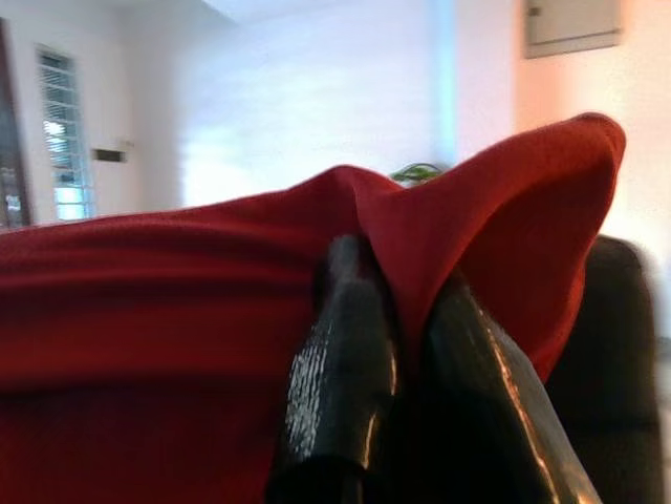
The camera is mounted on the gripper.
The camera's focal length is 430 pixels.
- What depth does the camera see the point at (211,290) at in millimeters? Tell me briefly.
- The camera is 101 millimetres from the point at (211,290).
- What depth does the camera see the point at (484,203) at in millimeters? Tell me briefly.
- The camera is 67 millimetres from the point at (484,203).
- What depth does the camera see the point at (576,190) at in millimeters? Tell me briefly.
- The camera is 76 millimetres from the point at (576,190).
- What depth does the camera see the point at (228,265) at in millimeters? Tell me briefly.
- The camera is 108 millimetres from the point at (228,265).
- What depth does the camera see the point at (524,162) at in millimeters? Tell me briefly.
- The camera is 72 millimetres from the point at (524,162).
- What depth does the camera see the point at (386,247) at in millimeters? Tell me briefly.
- The camera is 71 millimetres from the point at (386,247).
